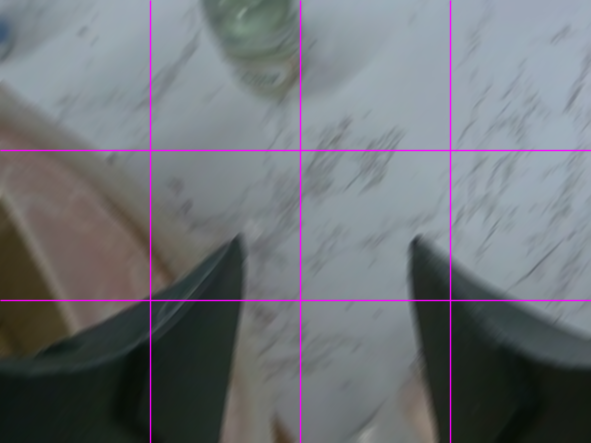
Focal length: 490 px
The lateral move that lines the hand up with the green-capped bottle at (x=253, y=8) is 5cm to the left.
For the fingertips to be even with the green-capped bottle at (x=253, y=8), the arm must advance 20cm.
